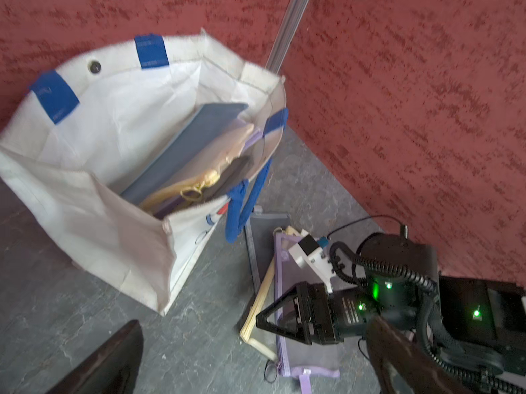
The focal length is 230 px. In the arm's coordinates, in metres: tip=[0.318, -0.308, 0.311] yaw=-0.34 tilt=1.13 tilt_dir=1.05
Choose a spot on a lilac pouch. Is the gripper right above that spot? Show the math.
Lilac pouch: at (304, 360)
Going straight down, the gripper lands at: (180, 362)
Gap right in the image: about 0.201 m
Gap up in the image: about 0.007 m
Image right, in the arm's axes = (cos(yaw), sin(yaw)) = (cos(-0.34), sin(-0.34)) = (0.943, -0.333)
Image up, in the arm's axes = (-sin(yaw), cos(yaw)) = (0.333, 0.943)
Move = gap right * image right + gap up * image up = 0.201 * (0.943, -0.333) + 0.007 * (0.333, 0.943) = (0.192, -0.060) m
New position = tip + move = (0.318, -0.308) + (0.192, -0.060) = (0.510, -0.368) m
Distance to move = sqrt(0.192^2 + (-0.060)^2) = 0.201 m
Lined up (within 0.02 m)? 0.201 >= 0.02, so no
